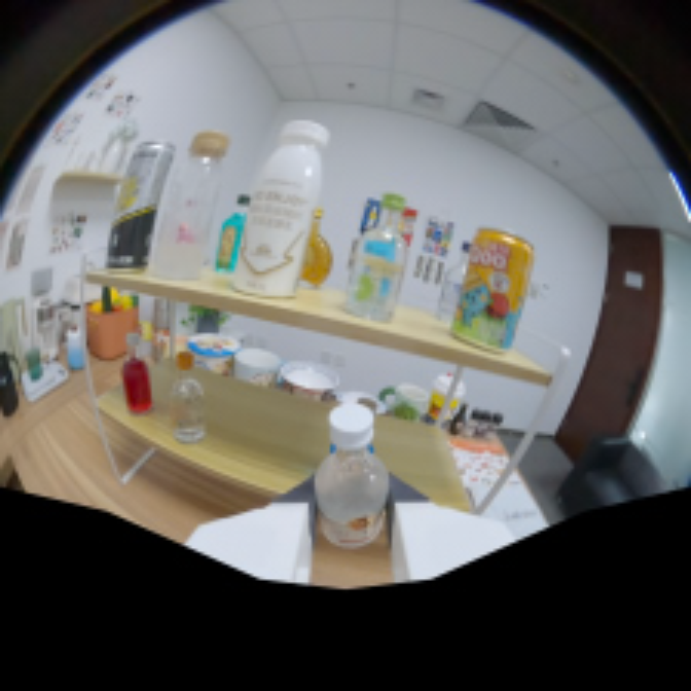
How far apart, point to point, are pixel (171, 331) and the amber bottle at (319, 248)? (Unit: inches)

12.1 in

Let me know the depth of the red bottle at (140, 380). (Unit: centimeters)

23.7 cm

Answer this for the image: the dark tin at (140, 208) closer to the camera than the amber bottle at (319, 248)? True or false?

true

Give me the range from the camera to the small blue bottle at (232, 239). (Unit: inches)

11.0 in

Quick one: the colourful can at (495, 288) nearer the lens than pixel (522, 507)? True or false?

true

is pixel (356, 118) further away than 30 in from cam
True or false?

true

